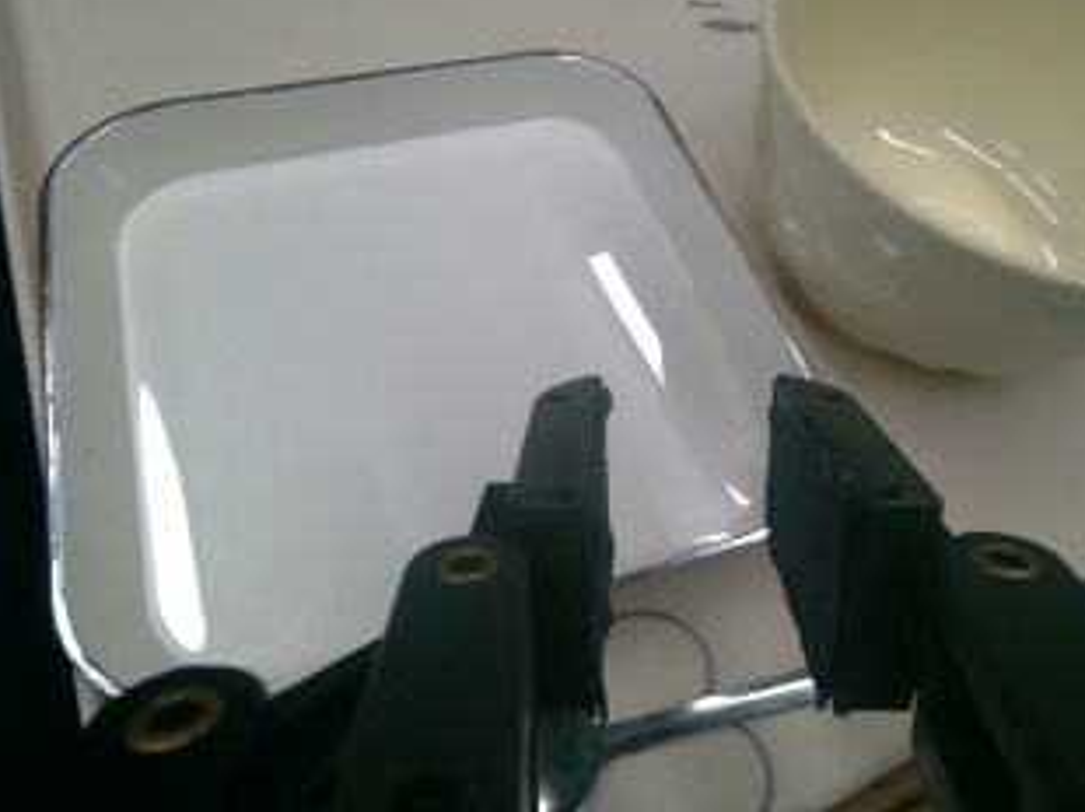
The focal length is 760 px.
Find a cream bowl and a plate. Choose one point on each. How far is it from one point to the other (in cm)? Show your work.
Cream bowl: at (1041, 155), depth ~ 22.8 cm
Plate: at (358, 253), depth ~ 19.3 cm
Gap across the image ~ 19.7 cm
Depth gap = 22.8 - 19.3 = 3.5 cm
Total distance = sqrt(gap across the image**2 + depth gap**2) = sqrt(19.7**2 + 3.5**2) = 20.0 cm
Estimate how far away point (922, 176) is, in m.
0.231
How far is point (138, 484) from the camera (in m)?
0.157
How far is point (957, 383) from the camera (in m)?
0.194
